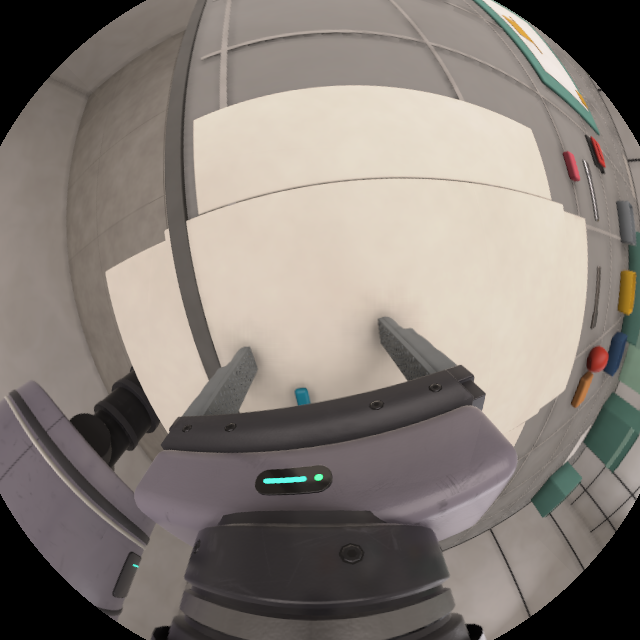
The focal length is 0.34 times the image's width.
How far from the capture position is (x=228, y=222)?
0.510ft

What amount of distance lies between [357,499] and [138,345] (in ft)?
0.844

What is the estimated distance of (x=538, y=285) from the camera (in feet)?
0.566

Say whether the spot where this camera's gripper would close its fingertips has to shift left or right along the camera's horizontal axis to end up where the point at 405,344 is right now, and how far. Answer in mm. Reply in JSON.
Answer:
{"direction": "right", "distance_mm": 54}

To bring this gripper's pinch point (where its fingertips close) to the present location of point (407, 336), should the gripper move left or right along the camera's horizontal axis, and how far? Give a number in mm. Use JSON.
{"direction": "right", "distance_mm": 59}

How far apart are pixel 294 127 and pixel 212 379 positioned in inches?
8.14

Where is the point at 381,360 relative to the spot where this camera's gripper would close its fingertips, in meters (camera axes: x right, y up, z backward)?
(0.060, -0.015, -0.007)

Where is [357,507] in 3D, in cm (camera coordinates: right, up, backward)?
(0.8, -3.8, -3.2)

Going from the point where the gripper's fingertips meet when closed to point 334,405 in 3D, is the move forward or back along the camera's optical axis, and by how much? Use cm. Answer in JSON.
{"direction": "back", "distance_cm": 11.5}

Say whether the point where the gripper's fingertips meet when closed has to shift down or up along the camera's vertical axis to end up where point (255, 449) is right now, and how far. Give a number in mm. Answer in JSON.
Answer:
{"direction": "down", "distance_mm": 17}

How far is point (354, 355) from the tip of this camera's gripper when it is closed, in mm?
36

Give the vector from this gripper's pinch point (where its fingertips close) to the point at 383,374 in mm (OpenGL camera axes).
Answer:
(63, -29, -11)

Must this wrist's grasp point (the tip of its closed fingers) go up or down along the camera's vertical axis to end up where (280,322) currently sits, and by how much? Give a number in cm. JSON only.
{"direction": "up", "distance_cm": 2.0}

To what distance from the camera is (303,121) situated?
0.131 m

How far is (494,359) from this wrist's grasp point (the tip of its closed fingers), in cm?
20.9

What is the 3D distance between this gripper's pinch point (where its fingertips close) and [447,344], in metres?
0.129

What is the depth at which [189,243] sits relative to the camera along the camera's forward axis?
0.520ft

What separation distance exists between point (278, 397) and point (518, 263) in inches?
11.60

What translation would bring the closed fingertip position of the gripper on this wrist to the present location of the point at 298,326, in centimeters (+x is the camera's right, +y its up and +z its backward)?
(-1.4, 1.6, 0.4)

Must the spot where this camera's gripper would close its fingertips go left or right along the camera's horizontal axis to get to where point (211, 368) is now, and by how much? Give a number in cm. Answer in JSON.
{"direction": "left", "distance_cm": 10.0}
